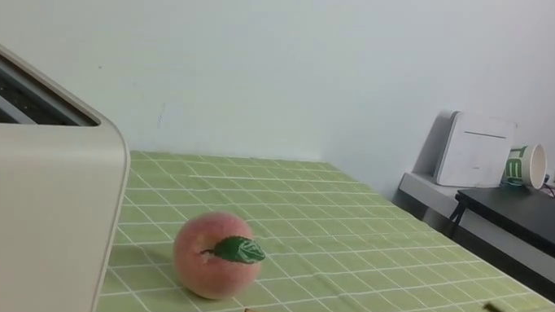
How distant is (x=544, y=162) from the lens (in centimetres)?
173.0

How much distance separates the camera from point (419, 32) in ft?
4.140

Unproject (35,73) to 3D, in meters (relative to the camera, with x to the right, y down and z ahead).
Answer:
(-0.177, -0.060, 0.533)

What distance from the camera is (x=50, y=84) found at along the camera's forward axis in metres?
0.523

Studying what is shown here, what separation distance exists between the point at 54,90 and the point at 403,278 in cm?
49.6

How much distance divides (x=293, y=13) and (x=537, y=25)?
69.4cm

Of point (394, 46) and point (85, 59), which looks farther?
point (394, 46)

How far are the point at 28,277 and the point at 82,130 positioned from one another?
0.094 metres

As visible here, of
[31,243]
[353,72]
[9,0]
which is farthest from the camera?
[353,72]

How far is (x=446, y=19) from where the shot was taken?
129.6 cm

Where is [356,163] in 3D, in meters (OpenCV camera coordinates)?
(0.139, 0.013, 1.317)

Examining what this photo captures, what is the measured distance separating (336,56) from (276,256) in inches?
17.76

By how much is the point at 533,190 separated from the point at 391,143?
0.451m

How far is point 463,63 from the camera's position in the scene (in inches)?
55.29

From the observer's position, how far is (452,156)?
1.487 m

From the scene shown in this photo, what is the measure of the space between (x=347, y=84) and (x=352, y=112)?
2.39 inches

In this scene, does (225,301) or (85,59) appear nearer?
(225,301)

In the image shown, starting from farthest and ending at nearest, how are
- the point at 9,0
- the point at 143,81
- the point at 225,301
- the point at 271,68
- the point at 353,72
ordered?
the point at 353,72, the point at 271,68, the point at 143,81, the point at 9,0, the point at 225,301

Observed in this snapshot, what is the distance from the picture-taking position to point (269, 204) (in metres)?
0.934

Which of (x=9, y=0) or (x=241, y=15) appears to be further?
(x=241, y=15)

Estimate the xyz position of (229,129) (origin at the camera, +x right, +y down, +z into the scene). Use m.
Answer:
(-0.070, -0.038, 1.058)

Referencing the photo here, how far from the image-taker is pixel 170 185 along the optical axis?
0.877 metres

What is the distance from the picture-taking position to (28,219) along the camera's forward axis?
41.7 cm
